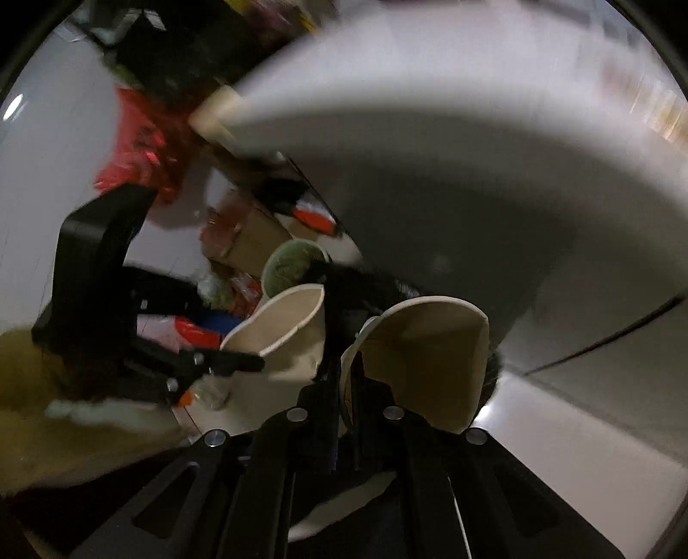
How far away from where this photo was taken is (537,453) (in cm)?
44.4

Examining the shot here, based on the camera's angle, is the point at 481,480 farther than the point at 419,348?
No

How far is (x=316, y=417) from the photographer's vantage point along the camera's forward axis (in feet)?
0.27

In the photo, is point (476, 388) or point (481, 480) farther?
point (476, 388)

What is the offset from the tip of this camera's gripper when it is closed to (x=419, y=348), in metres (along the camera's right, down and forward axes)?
(0.043, -0.006, 0.025)

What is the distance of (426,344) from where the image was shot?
0.15 meters

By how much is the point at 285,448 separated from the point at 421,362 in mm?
111

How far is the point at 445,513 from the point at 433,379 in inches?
4.45

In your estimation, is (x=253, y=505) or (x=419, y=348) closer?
(x=253, y=505)

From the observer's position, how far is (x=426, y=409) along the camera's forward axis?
0.477 feet

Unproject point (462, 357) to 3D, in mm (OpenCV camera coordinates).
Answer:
(64, 33, 134)

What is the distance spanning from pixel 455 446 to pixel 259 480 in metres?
0.06

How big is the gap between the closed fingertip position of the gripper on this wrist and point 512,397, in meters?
0.59

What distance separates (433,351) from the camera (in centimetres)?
14.8

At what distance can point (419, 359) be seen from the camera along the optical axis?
0.16 m

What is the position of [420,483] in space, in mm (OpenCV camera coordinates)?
(18, 44, 50)

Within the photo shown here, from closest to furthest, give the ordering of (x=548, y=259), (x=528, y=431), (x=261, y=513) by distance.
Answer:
1. (x=261, y=513)
2. (x=548, y=259)
3. (x=528, y=431)

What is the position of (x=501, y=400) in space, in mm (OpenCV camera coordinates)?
(371, 245, 522)

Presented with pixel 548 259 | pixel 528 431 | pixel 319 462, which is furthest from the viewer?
pixel 528 431

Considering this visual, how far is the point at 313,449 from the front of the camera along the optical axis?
0.07 meters

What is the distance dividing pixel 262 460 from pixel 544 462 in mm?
742

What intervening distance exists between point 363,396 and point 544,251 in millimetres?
129

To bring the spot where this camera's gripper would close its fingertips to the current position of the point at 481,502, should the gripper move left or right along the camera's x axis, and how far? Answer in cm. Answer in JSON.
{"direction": "right", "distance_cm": 3.2}

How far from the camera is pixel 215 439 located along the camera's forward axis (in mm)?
65

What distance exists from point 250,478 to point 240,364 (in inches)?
5.69

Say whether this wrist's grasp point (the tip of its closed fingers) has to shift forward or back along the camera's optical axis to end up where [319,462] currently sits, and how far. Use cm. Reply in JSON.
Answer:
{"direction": "back", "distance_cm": 6.4}

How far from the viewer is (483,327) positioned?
0.394 ft
